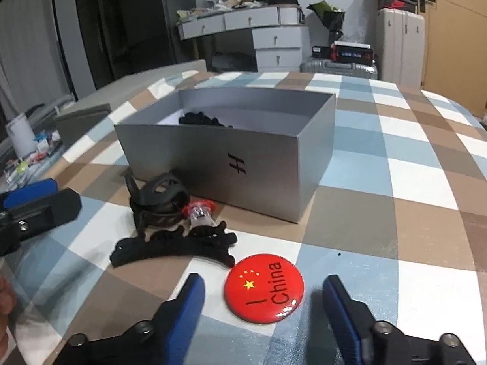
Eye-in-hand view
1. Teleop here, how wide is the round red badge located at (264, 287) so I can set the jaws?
1.7 inches
